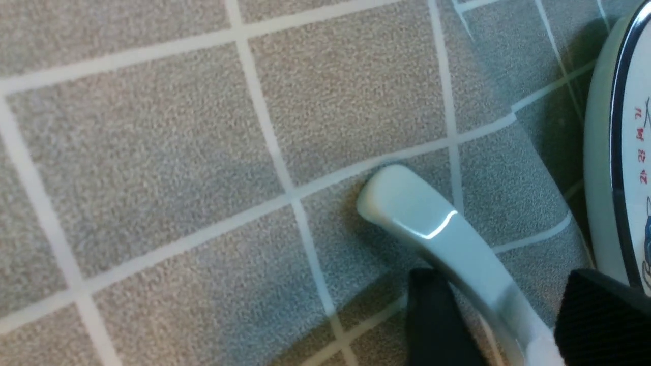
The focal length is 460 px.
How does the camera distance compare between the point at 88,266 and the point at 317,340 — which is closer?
the point at 88,266

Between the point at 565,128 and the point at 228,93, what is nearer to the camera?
the point at 228,93

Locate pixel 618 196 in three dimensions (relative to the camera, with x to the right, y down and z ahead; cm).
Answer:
(9.2, 0.3, 14.7)

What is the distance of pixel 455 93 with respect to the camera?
0.12m

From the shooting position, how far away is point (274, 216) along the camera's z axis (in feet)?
0.34

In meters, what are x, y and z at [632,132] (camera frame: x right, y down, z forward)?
(0.123, -0.023, 0.185)

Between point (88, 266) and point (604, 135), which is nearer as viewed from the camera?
point (88, 266)

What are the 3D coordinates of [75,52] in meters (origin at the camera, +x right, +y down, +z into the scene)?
(-0.046, -0.025, 0.084)

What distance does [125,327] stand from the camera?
86 mm

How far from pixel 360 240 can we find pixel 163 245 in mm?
47

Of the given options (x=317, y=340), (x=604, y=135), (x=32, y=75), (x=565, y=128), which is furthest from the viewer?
(x=565, y=128)

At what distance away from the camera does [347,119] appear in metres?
0.11

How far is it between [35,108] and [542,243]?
138 millimetres

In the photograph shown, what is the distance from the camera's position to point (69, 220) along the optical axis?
82 millimetres

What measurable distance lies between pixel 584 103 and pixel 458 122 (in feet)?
0.28

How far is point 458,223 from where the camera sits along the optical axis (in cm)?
11.4

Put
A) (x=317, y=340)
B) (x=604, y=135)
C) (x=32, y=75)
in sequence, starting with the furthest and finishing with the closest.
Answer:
1. (x=604, y=135)
2. (x=317, y=340)
3. (x=32, y=75)

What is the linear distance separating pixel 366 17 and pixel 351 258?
58mm

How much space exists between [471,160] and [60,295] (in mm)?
104

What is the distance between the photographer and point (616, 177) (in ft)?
0.48

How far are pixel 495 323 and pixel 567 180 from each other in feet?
0.26

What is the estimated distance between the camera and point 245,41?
0.10 meters

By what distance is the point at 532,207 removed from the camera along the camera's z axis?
14.1cm
